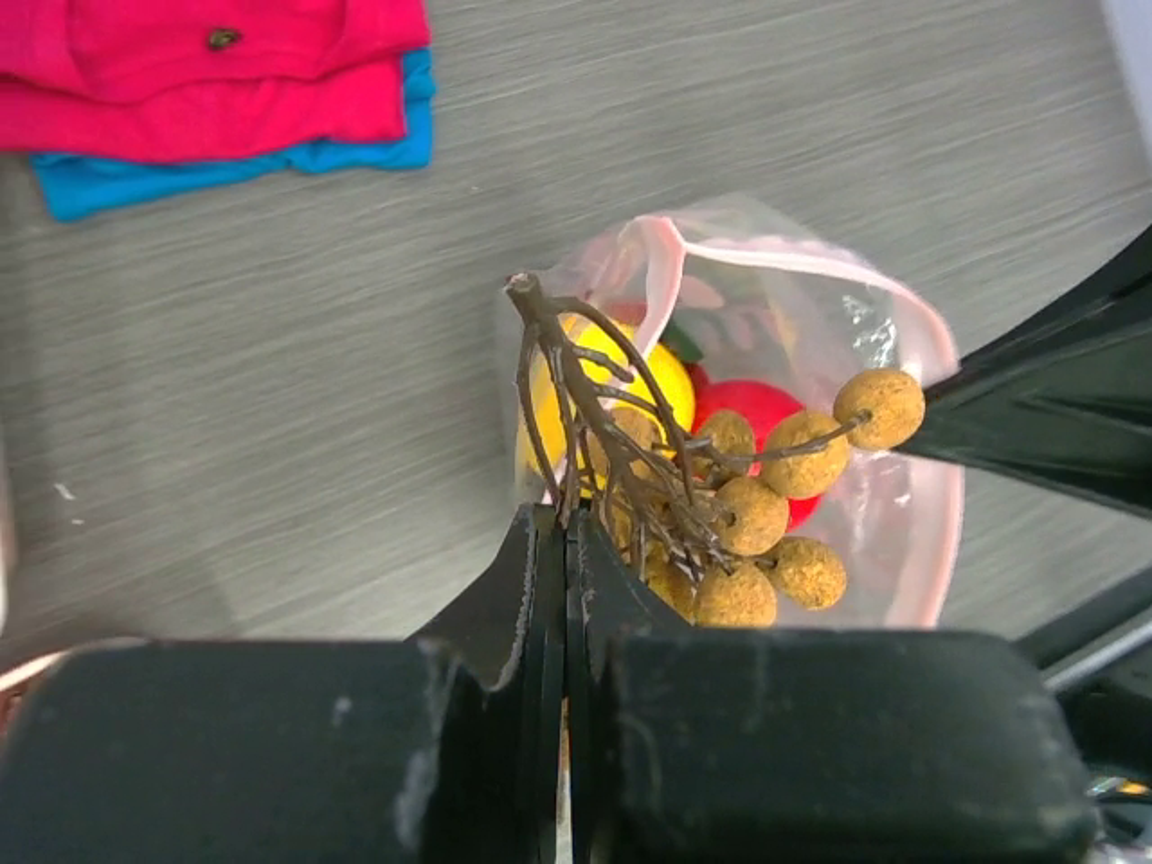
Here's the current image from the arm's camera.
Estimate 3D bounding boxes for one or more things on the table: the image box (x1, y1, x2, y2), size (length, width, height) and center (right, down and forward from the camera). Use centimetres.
folded blue cloth: [32, 49, 436, 221], [22.2, 6.3, 2.2], [-18.3, -16.1, 40.8] cm

